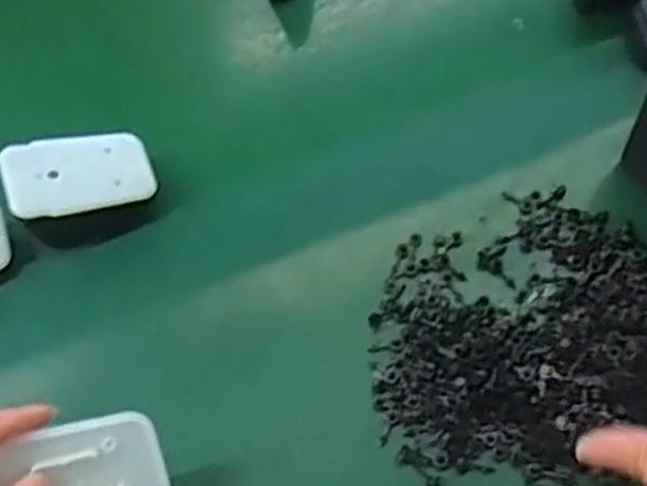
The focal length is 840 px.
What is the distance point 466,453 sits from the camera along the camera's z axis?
369 millimetres

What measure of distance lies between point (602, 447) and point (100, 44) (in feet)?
2.399

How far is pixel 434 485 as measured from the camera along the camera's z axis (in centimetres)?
36.5

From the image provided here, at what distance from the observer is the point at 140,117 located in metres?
0.957

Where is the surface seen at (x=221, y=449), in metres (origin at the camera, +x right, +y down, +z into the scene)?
(-0.046, 0.094, 0.376)

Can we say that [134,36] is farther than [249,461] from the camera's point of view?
Yes

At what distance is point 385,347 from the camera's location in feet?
1.299

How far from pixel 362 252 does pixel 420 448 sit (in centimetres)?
10.5

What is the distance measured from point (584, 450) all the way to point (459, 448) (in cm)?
6.1

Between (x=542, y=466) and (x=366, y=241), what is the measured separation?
14.1 cm

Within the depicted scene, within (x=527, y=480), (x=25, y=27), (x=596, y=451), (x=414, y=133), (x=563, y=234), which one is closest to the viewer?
(x=596, y=451)

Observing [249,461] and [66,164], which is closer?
[249,461]

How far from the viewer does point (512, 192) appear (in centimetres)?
43.2

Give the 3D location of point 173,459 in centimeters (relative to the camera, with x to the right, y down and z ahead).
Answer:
(-6.8, 9.8, 37.3)

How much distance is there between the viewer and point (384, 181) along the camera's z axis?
1.465 ft

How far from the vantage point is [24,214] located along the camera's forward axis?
41.0 cm

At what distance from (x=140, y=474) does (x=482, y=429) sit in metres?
0.151

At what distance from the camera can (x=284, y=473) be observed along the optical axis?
1.219ft

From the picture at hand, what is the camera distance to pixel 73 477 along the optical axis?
13.16 inches

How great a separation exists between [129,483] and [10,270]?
145 millimetres

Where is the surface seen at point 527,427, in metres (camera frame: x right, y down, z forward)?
(0.092, 0.083, 0.368)

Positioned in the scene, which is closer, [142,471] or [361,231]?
[142,471]

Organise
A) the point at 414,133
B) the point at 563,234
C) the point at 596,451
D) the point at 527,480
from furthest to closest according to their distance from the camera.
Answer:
the point at 414,133 → the point at 563,234 → the point at 527,480 → the point at 596,451
